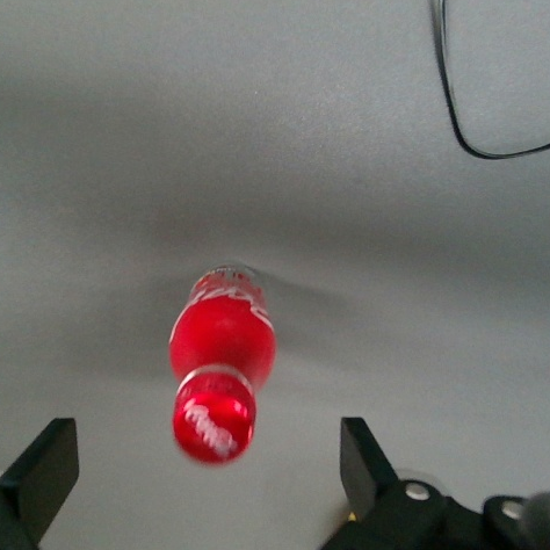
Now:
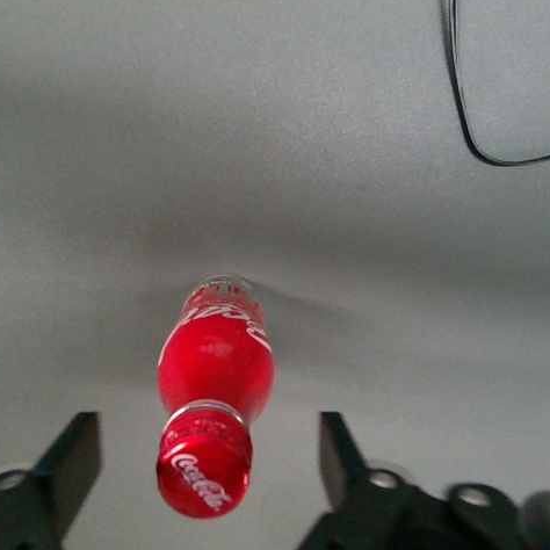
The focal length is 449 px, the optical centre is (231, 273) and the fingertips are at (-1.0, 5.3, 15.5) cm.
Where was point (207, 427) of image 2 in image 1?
[217, 386]
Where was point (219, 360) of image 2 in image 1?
[226, 333]
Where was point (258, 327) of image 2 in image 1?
[260, 307]
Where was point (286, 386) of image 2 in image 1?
[288, 367]
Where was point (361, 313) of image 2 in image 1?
[358, 300]
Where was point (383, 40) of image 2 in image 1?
[377, 40]
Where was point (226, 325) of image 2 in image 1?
[232, 304]
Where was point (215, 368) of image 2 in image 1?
[222, 339]
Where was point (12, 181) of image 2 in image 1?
[28, 176]
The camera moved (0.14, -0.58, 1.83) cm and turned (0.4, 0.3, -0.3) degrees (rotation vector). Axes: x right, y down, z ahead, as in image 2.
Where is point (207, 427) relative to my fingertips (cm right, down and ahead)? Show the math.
Same point in image 1: (217, 386)
Lens distortion: small
Corrected for the turn = (217, 386) rotated by (-0.4, -0.3, 0.3) degrees = (214, 389)
Parallax in y = 389 - 427 = -38 px
Pixels from centre = 389 - 273 = 116 px
Depth = (focal length * move down - pixels from centre * move ahead) / parallax = (449 * (-0.58) - 116 * 1.83) / (-38) = (-260.42 - 212.28) / (-38) = -472.7 / (-38) = 12.4 cm
Right of the camera = (x - centre x) * depth / focal length = (207 - 231) * 12.4 / 449 = -0.7 cm
Down from the camera = (y - centre y) * depth / focal length = (427 - 273) * 12.4 / 449 = 4.3 cm
From the fingertips = (right, down, depth) - fingertips = (-0.7, 4.3, 12.4) - (-1.0, 5.3, 15.5) = (0.3, -1.0, -3.1) cm
If I closed now, would that point be between the fingertips? maybe
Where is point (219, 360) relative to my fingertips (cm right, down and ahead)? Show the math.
Same point in image 1: (226, 333)
Lens distortion: small
Corrected for the turn = (226, 333) rotated by (-0.4, -0.3, 0.3) degrees = (223, 336)
Parallax in y = 336 - 360 = -24 px
Pixels from centre = 336 - 273 = 63 px
Depth = (focal length * move down - pixels from centre * move ahead) / parallax = (449 * (-0.58) - 63 * 1.83) / (-24) = (-260.42 - 115.29) / (-24) = -375.71 / (-24) = 15.7 cm
Right of the camera = (x - centre x) * depth / focal length = (219 - 231) * 15.7 / 449 = -0.4 cm
Down from the camera = (y - centre y) * depth / focal length = (360 - 273) * 15.7 / 449 = 3.0 cm
From the fingertips = (right, down, depth) - fingertips = (-0.4, 3.0, 15.7) - (-1.0, 5.3, 15.5) = (0.6, -2.3, 0.2) cm
If I closed now, would that point be between the fingertips? no
